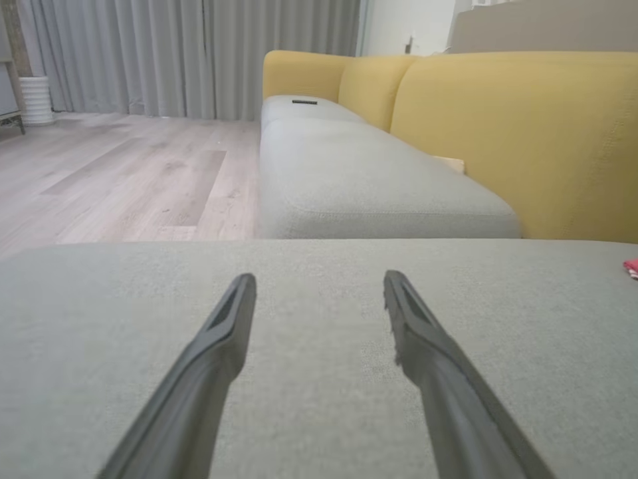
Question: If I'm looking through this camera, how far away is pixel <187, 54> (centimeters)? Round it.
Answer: 324 centimeters

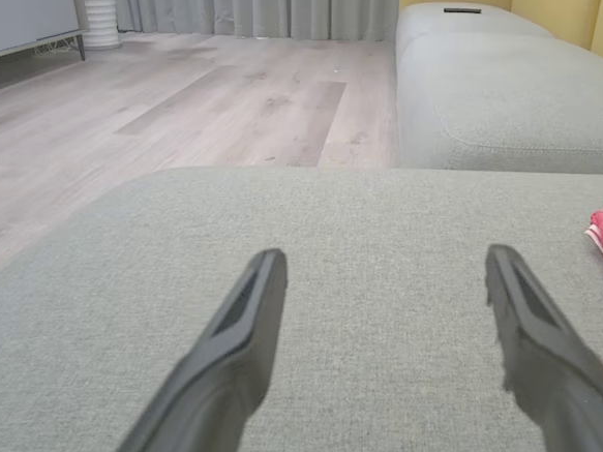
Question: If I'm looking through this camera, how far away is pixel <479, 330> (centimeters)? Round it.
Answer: 28 centimeters

